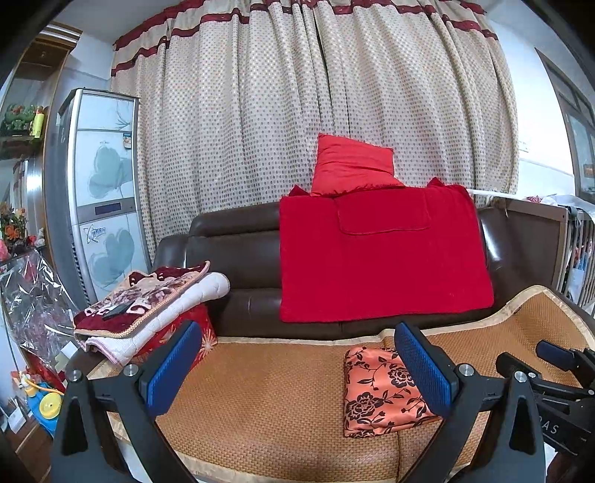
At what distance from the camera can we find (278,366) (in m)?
0.595

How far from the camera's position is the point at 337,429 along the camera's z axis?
367 mm

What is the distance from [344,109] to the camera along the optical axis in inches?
38.91

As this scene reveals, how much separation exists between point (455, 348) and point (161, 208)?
4.994 feet

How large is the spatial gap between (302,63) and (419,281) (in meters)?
1.165

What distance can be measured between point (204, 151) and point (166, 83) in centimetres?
58.4

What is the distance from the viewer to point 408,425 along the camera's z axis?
0.313m

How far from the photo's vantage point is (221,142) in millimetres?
1044

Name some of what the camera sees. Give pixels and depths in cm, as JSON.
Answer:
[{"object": "mat", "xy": [268, 401], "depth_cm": 46.1}]

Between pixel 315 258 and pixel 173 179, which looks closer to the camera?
pixel 315 258

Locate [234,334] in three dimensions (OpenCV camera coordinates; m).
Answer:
(-0.232, 0.298, 0.800)

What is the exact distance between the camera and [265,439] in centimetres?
34.8

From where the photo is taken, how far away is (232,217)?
38.18 inches

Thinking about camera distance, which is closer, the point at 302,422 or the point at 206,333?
the point at 302,422

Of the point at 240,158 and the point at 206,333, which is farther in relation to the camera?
the point at 240,158

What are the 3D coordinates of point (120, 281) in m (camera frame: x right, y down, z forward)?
(-0.940, 0.139, 0.945)

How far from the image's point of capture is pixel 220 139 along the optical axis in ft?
3.402

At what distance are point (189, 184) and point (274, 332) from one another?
2.911ft
